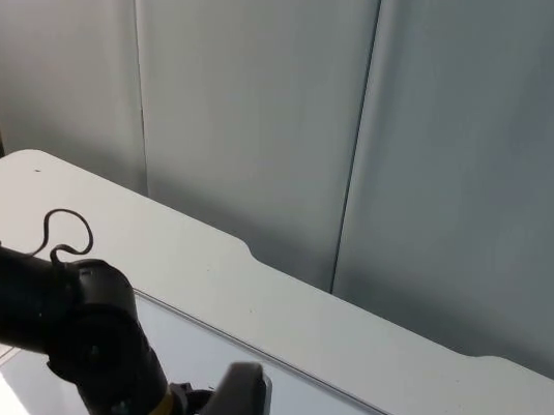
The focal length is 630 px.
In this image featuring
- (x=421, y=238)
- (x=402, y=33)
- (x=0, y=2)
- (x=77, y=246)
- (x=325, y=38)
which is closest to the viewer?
(x=402, y=33)

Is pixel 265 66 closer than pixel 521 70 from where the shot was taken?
No

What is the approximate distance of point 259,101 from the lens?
2.992 ft

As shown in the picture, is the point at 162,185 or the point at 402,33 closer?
the point at 402,33

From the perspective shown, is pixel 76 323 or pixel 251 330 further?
pixel 251 330

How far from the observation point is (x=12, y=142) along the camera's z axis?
4.256 feet

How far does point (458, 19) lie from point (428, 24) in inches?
1.36

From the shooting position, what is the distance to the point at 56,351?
36.2 centimetres

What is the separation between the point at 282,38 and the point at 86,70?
408mm

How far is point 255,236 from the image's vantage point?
104.7cm

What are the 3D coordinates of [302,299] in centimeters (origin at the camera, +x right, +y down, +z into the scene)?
(3.7, 13.3, 90.0)

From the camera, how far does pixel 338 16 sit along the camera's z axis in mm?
780

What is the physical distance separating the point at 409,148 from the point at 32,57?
0.71 m

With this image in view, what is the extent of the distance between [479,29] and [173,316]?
51.4 centimetres

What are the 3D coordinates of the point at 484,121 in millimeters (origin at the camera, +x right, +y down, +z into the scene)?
(240, -99, 737)

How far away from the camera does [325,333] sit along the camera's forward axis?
2.776 feet

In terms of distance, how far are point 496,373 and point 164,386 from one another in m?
0.56

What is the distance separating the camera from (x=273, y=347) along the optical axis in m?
0.82

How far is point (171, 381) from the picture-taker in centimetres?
75.3

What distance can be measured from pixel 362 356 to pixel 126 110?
1.882 feet

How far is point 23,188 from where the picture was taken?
3.487ft

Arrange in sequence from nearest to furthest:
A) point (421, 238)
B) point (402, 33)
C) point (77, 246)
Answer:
point (402, 33)
point (421, 238)
point (77, 246)

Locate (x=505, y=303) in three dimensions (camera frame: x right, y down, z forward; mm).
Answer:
(306, 129, 839)
